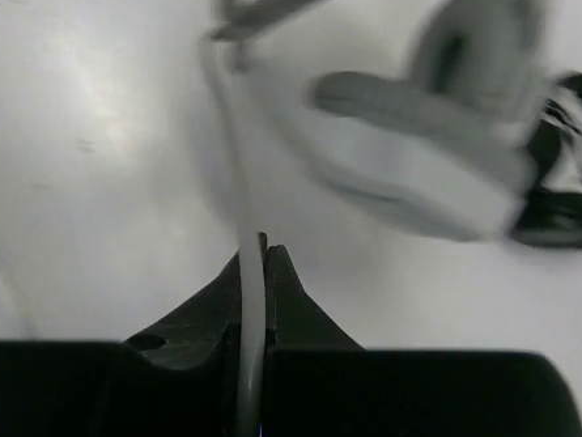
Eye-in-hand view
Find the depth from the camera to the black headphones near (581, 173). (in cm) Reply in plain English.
The depth of the black headphones near (581, 173) is 41.1 centimeters.

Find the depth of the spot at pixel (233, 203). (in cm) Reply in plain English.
The depth of the spot at pixel (233, 203) is 38.8 centimeters.

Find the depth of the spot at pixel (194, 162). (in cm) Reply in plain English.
The depth of the spot at pixel (194, 162) is 38.2 centimeters.

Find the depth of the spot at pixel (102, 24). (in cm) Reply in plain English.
The depth of the spot at pixel (102, 24) is 37.4 centimeters.

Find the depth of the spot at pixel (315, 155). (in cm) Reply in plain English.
The depth of the spot at pixel (315, 155) is 22.7 centimeters.

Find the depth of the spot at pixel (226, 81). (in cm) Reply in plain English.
The depth of the spot at pixel (226, 81) is 39.6 centimeters.

